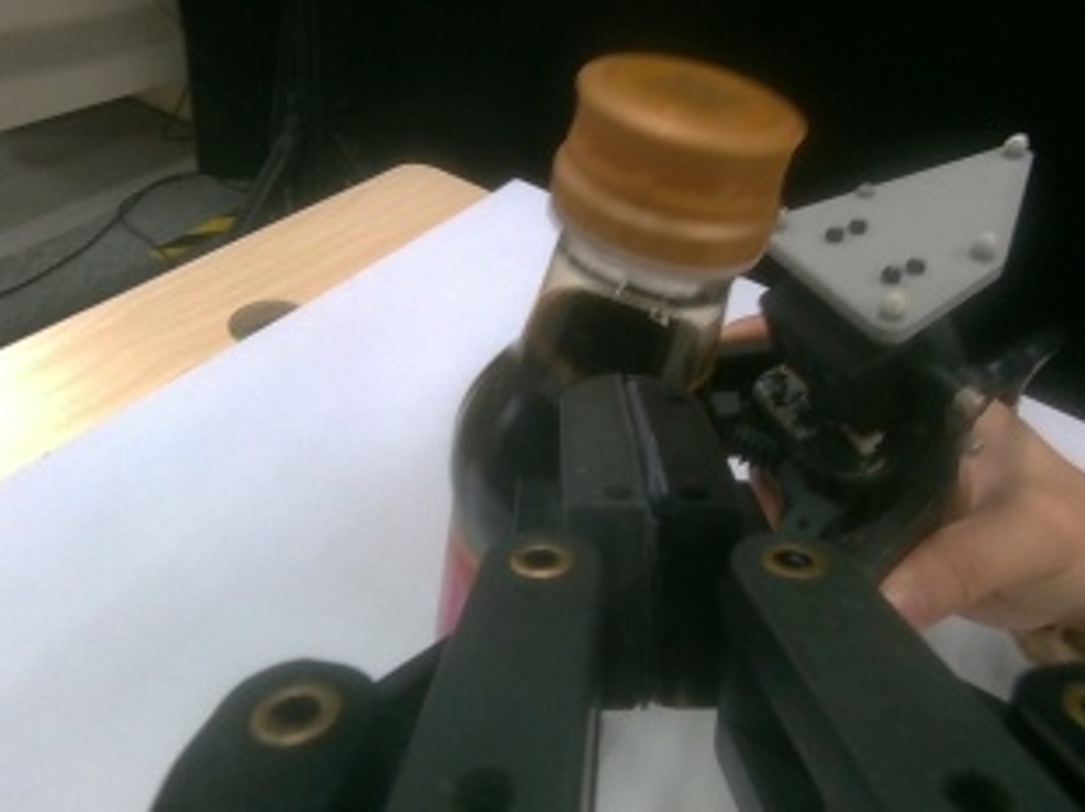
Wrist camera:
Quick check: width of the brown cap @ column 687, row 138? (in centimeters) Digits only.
4
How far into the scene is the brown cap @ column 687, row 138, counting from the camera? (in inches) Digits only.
4
